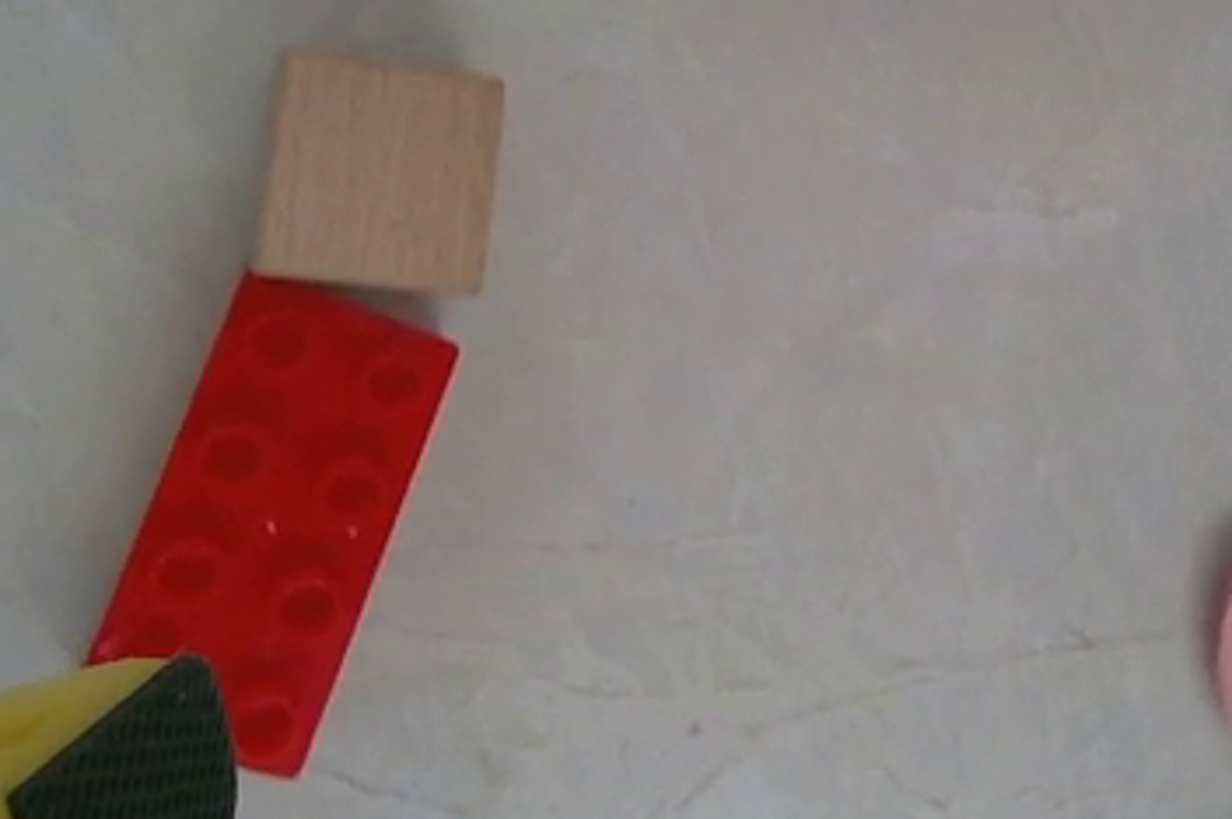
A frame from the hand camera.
**Does the tan block at (383, 145) have a width smaller than 6 cm?**
Yes.

**To land on the red block at (313, 414), should the tan block at (383, 145) move up or down on screen?**
Down.

**The camera is staying still. Which way should the tan block at (383, 145) move so it's centred from side to side in the photo?**
Right.

